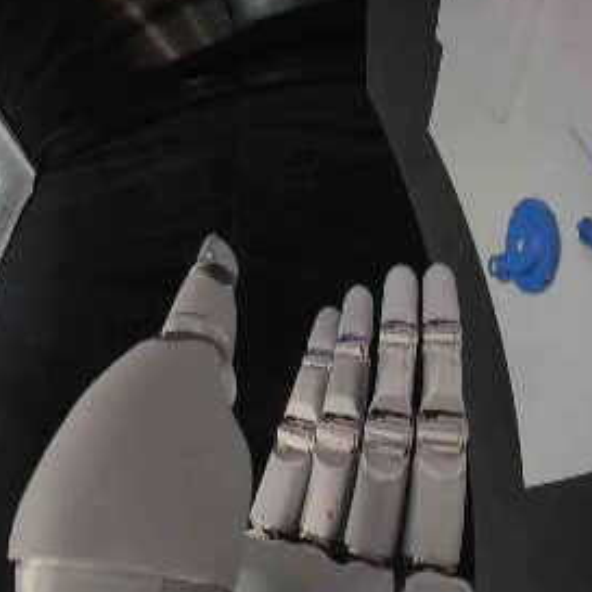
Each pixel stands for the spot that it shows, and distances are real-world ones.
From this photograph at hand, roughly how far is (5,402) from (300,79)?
5.291 ft

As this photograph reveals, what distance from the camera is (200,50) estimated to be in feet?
3.69

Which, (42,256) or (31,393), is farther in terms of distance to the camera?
(42,256)

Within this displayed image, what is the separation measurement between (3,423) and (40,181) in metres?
1.36

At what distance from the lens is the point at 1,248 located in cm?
120.1

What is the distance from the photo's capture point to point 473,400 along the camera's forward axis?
34.2 cm

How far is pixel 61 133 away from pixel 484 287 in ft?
6.68

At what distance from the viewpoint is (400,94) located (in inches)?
20.20

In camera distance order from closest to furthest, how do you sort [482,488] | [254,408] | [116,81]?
[482,488], [254,408], [116,81]

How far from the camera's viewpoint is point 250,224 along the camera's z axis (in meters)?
0.91

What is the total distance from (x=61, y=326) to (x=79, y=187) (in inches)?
27.69

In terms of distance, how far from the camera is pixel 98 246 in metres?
0.99

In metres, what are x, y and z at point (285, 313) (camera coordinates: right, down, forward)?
(-0.028, 0.035, 0.760)

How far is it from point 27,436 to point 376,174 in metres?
1.37

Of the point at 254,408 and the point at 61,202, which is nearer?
the point at 254,408

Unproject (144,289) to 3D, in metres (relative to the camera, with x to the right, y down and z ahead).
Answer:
(-0.475, -0.029, 0.856)

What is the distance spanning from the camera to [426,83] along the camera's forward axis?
401 millimetres

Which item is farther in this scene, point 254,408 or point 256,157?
point 256,157

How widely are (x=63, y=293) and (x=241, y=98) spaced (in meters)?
1.01

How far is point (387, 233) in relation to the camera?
32.77 inches

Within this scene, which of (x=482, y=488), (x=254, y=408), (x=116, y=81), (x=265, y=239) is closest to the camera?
(x=482, y=488)

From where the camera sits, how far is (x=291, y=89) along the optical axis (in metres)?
1.21

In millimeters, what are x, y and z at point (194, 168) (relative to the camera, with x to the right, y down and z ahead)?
(-376, -409, 1076)
